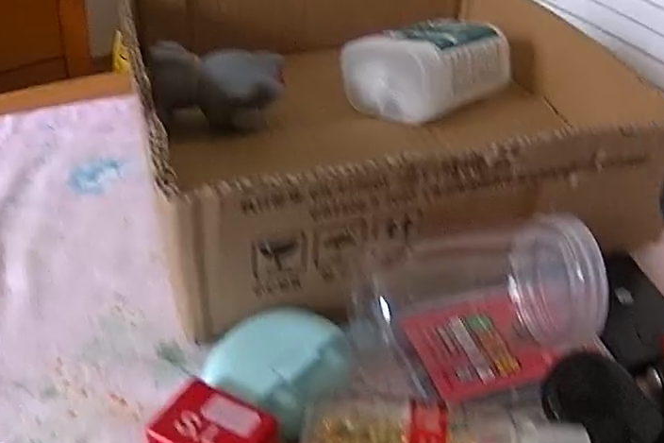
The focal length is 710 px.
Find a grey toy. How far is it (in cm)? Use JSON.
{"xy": [223, 88], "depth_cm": 35.2}
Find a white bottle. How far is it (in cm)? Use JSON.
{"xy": [430, 69], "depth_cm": 35.4}
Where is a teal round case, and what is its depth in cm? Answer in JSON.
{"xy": [279, 357], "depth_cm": 25.6}
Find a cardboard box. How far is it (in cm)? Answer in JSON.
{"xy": [444, 206], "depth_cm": 26.8}
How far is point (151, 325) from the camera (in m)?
0.299
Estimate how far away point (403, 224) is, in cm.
26.9
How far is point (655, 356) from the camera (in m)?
0.267
